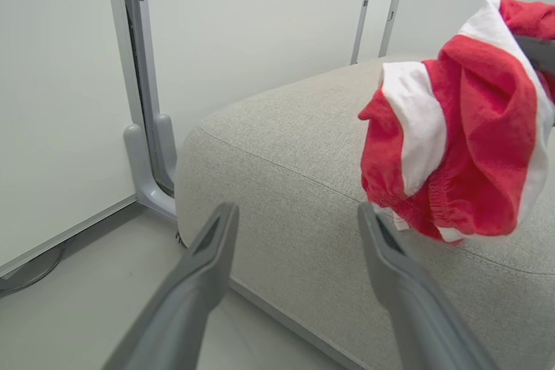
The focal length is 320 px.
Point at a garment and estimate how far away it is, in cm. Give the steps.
Location: (462, 112)
Opposite edges: (405, 62), (548, 162)
Size in the image = √((548 − 405)² + (162 − 62)²) = 174 px
Real size ≈ 10.0 cm
Distance = focal length × real size / size in the image = 320 × 10.0 / 174 = 18.4 cm
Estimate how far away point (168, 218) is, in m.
0.779
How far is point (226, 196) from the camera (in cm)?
43.2
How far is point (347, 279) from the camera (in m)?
0.361
